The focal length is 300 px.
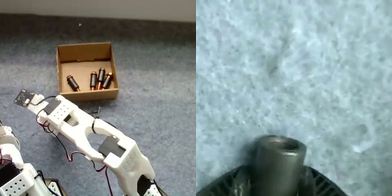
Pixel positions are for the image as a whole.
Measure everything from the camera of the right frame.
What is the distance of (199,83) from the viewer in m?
0.109

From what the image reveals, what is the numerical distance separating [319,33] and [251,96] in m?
0.034

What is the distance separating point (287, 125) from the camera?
11.5cm

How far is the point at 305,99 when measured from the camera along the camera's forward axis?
11.4 cm

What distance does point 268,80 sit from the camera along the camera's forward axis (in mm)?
111

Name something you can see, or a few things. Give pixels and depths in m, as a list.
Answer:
- dark sleeve (272, 186): 0.105 m

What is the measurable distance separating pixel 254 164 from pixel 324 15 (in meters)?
0.059

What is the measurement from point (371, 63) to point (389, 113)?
0.068 ft

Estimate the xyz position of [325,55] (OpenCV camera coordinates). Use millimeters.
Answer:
(11, -15, 112)

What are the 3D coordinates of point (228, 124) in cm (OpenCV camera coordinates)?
(-2.5, 1.0, 11.3)

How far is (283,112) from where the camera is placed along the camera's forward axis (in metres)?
0.114

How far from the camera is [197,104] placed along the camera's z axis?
11.0cm

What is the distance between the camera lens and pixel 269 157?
102mm

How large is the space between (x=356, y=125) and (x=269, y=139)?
34 millimetres

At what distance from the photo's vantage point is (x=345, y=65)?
0.113 meters
